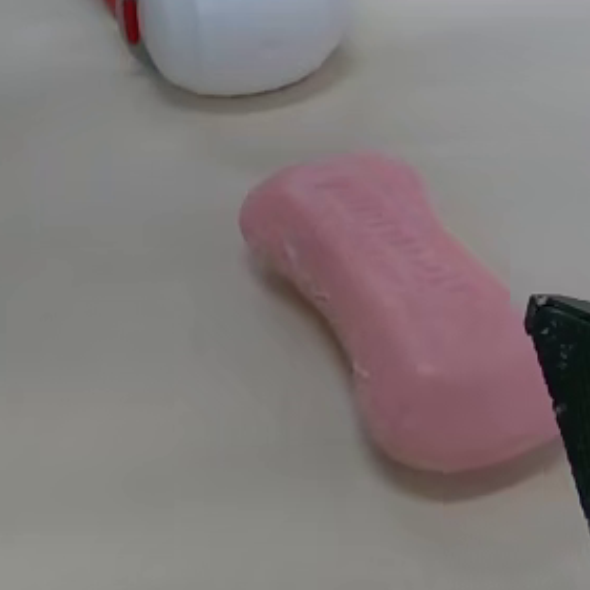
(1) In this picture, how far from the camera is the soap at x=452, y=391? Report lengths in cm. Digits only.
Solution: 15.4
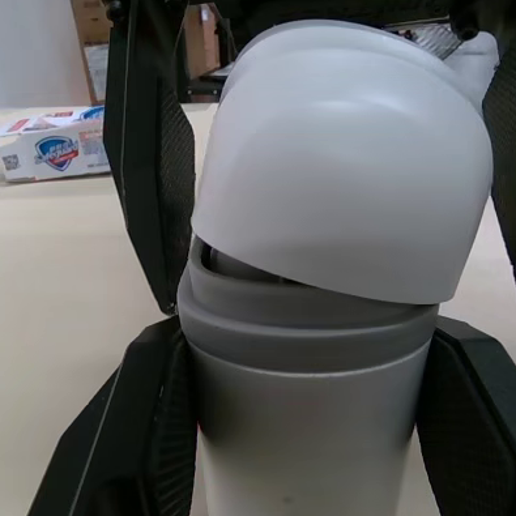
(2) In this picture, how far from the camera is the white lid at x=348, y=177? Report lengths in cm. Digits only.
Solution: 6.6
